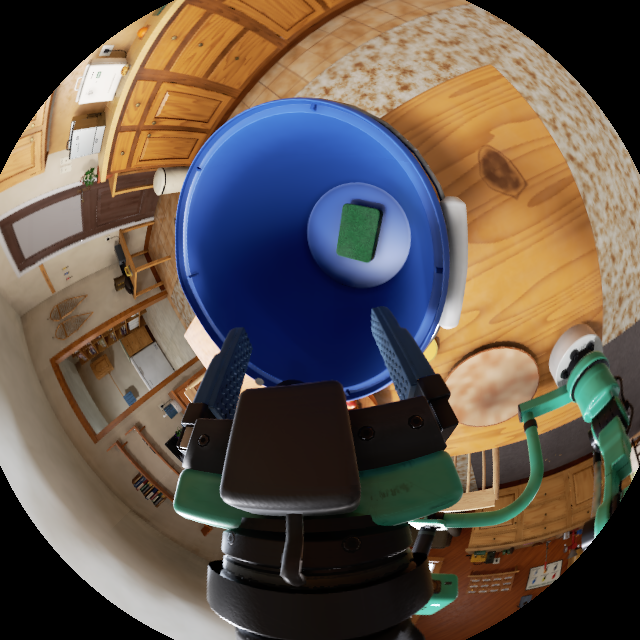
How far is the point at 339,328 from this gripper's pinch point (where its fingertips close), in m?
0.181

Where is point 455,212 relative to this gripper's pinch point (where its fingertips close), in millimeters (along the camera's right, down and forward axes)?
(85, -68, -34)

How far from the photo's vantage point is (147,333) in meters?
3.983

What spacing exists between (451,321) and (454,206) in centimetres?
7.5

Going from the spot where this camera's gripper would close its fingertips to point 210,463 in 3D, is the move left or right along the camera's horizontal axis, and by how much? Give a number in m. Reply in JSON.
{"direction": "left", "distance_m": 0.025}

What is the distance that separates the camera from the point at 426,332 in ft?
0.426

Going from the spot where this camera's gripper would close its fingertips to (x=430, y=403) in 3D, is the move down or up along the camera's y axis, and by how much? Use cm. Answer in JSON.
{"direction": "down", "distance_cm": 2.3}

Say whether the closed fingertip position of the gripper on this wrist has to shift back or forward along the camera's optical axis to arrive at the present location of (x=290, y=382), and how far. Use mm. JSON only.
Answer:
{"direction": "back", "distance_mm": 79}

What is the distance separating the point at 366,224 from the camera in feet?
1.032

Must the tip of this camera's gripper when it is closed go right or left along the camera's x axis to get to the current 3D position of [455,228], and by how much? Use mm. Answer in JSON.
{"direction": "right", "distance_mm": 86}

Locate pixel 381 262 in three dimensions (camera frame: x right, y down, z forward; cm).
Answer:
(11.2, -10.4, 36.4)

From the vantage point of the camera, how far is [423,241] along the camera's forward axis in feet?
0.496

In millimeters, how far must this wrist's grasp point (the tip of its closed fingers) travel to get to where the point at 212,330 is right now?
185

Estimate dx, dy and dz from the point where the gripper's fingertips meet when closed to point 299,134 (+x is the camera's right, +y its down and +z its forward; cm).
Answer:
(-1.2, -17.5, 1.2)

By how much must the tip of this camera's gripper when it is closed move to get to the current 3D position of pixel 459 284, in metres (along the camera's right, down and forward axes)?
(0.094, -0.028, -0.016)

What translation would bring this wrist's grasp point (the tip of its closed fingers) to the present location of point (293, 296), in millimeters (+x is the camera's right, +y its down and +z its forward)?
(-38, -45, 225)

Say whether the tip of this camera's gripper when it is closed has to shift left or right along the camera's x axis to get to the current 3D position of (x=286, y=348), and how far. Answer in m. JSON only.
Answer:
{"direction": "left", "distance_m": 0.038}

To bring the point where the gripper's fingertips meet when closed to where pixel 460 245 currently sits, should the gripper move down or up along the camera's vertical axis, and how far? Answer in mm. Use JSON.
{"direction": "up", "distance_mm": 50}
